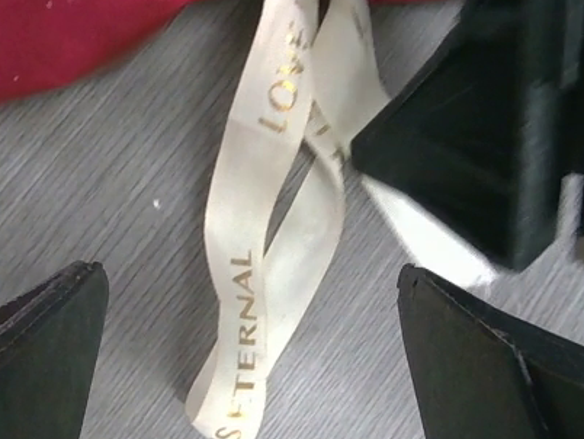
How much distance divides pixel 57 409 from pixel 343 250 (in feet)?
0.476

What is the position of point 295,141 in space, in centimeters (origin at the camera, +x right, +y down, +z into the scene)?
(0.1, -2.6, 18.7)

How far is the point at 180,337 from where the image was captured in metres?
0.220

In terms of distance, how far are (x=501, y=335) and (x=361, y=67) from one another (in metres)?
0.135

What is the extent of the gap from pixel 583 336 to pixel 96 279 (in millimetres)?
229

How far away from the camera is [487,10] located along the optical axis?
0.131 m

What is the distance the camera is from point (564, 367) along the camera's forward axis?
8.2cm

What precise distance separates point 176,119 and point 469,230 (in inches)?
4.53

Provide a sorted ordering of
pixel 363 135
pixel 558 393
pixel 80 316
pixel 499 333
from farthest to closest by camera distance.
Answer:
pixel 363 135 > pixel 80 316 > pixel 499 333 > pixel 558 393

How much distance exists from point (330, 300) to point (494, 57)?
12.3 centimetres

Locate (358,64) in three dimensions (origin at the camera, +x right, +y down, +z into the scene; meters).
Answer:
(0.024, -0.056, 0.207)

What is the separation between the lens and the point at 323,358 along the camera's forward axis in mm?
236

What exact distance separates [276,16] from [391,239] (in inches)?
4.36

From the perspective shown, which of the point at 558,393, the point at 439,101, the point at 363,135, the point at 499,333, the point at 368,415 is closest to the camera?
the point at 558,393

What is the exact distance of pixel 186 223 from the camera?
0.219 meters

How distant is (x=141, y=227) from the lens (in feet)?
0.704

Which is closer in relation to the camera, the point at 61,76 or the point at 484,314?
the point at 484,314

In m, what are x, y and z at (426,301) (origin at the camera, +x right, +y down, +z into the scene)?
(0.029, 0.018, 0.127)

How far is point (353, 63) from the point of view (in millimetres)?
205

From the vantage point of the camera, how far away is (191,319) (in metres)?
0.221

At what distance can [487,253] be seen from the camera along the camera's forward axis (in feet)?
0.526

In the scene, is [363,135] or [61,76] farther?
[363,135]

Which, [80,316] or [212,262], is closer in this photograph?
[80,316]
